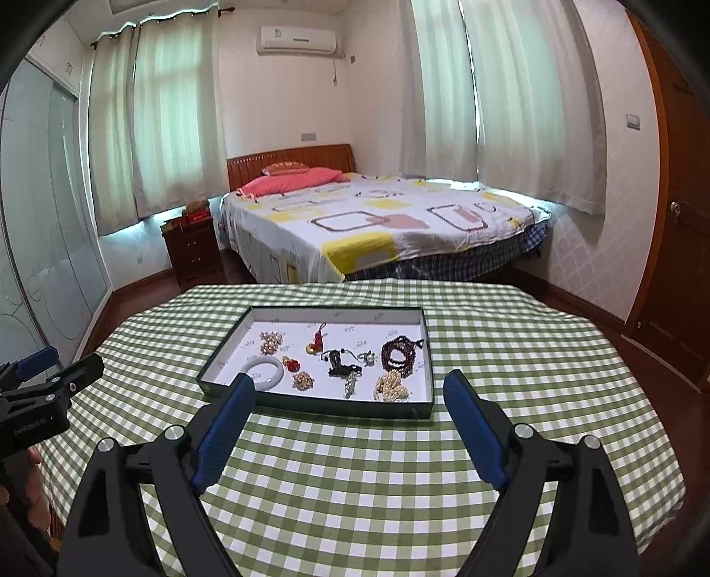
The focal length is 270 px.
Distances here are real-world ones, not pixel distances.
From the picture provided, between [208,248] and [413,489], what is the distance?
92.13 inches

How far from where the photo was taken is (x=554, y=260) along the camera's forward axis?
134.1cm

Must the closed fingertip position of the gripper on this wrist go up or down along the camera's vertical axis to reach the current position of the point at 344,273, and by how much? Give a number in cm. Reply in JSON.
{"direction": "up", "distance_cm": 11.9}

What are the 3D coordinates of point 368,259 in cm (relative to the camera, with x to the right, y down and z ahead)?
(6.0, -12.3, 74.3)

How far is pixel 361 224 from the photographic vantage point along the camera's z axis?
2.842 feet

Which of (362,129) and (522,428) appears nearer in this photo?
(522,428)

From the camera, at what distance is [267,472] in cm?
26.0

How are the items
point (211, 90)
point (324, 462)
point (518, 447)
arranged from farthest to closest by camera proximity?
point (211, 90), point (324, 462), point (518, 447)

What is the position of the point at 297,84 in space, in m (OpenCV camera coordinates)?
(-0.525, -2.342, 2.156)

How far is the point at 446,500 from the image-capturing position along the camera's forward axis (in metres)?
0.214

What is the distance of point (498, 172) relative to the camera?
1.410 metres

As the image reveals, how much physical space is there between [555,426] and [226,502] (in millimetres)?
419

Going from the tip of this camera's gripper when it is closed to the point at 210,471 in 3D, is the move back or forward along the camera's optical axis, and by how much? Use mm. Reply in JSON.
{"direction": "back", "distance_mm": 64}

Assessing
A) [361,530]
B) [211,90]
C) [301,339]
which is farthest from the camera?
[211,90]

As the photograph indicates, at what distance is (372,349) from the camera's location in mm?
436

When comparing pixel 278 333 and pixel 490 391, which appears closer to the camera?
pixel 490 391

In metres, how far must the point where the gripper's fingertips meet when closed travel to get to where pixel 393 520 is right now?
0.198

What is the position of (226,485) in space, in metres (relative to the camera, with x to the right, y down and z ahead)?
(-0.141, 0.210, 0.241)

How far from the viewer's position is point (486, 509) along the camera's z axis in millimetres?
193

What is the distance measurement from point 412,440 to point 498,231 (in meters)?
1.089

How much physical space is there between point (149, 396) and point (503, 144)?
198.7cm

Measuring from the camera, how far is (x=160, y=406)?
0.341 metres

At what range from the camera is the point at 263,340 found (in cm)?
47.6

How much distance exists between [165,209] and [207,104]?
105.1 centimetres

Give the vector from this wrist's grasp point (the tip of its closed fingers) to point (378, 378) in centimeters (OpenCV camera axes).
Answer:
(4.3, 6.7, 24.1)

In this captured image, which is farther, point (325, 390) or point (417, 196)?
point (417, 196)

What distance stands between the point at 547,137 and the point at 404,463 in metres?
1.721
